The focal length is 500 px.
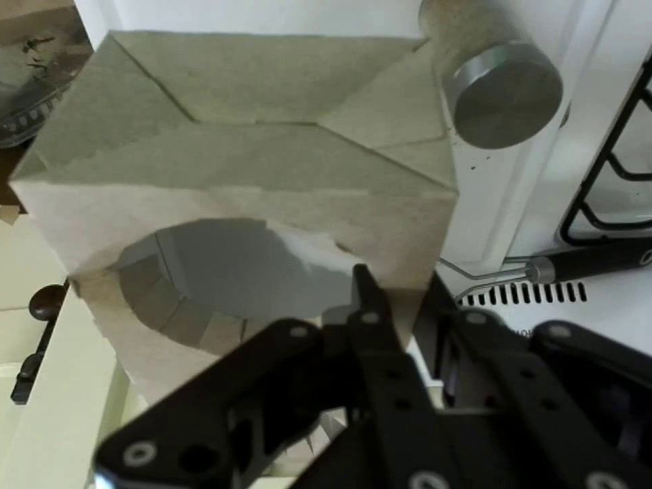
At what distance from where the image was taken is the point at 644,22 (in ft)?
1.074

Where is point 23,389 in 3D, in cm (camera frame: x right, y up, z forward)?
(-39.0, -18.7, 62.3)

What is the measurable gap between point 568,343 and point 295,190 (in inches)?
2.84

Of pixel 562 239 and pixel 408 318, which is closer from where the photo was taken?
pixel 408 318

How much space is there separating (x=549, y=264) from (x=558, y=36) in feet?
0.814

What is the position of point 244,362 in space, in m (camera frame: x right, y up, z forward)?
(-0.018, -0.025, 0.107)

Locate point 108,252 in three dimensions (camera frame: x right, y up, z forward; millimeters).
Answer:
(-61, -2, 136)

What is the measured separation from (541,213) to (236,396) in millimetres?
427

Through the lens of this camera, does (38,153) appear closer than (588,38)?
Yes

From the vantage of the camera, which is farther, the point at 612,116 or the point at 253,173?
the point at 612,116

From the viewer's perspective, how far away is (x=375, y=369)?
0.099 meters

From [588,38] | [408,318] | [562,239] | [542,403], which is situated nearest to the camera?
[542,403]

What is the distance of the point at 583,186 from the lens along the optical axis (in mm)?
442

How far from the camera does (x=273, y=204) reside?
0.121m

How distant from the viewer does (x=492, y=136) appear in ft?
0.736

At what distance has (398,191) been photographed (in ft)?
0.390

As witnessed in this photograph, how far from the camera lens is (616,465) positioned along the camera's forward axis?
0.074 m

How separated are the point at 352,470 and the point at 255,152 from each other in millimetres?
77

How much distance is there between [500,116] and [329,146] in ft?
0.393

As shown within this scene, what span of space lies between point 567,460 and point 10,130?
638 millimetres

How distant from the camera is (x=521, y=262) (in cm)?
49.4

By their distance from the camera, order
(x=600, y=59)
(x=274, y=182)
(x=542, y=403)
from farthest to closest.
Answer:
(x=600, y=59), (x=274, y=182), (x=542, y=403)

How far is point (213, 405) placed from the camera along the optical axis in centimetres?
9.3
